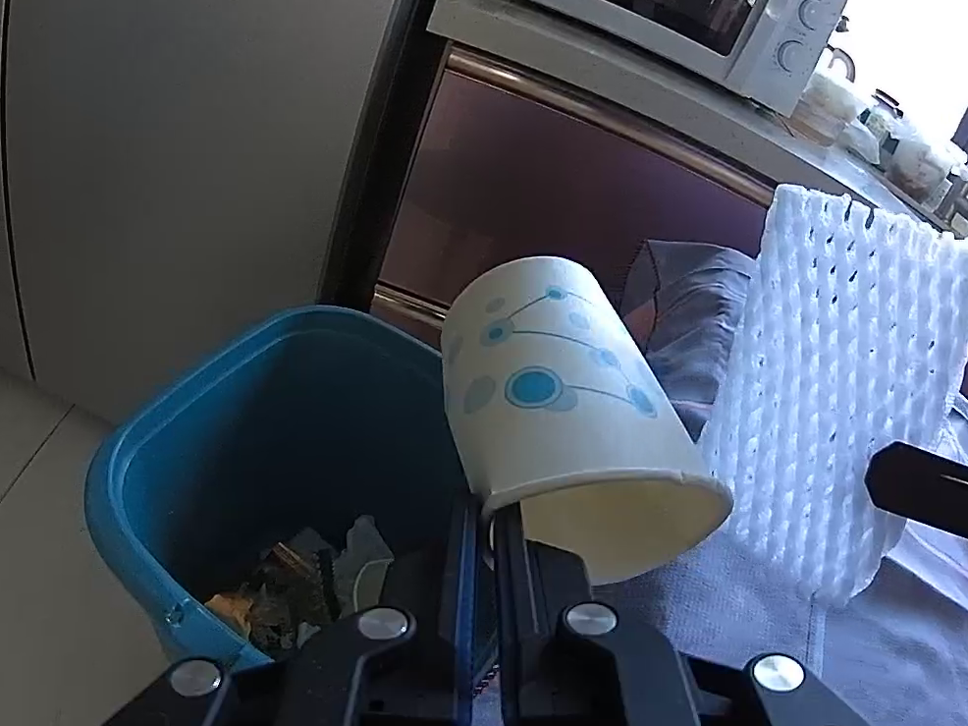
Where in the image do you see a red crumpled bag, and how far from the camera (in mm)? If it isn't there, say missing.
missing
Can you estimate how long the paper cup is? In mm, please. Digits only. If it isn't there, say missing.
92
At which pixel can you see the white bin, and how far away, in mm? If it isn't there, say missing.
missing
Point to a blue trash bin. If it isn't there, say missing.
column 239, row 439
